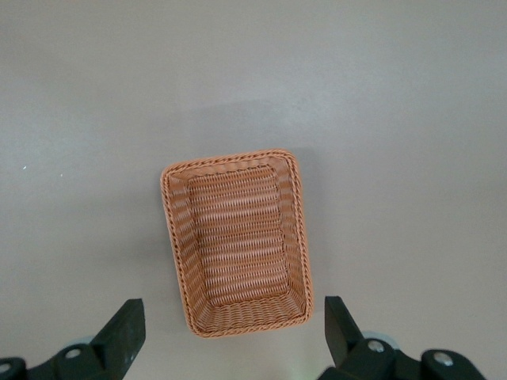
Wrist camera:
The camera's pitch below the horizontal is 82 degrees.
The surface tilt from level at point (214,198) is 1 degree.
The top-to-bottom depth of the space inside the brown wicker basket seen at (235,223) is 59 mm.
